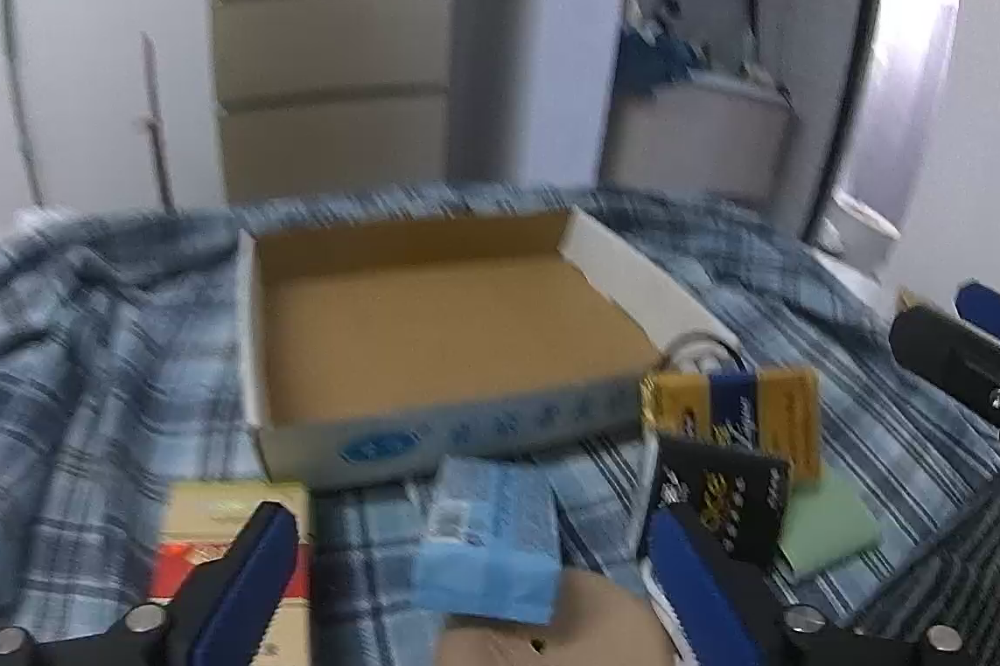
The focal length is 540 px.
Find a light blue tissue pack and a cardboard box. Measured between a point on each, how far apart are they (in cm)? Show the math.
Light blue tissue pack: at (486, 552), depth ≈ 14.6 cm
Cardboard box: at (395, 343), depth ≈ 30.2 cm
Gap in the image plane ≈ 8.1 cm
Depth gap = 30.2 − 14.6 = 15.6 cm
Total distance = √(gap in the image plane² + depth gap²) = √(8.1² + 15.6²) = 17.6 cm
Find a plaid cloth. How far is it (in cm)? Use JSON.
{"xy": [49, 343], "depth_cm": 23.7}
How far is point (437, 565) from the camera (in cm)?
14.5
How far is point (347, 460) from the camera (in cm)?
20.4
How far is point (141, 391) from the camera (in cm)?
24.5
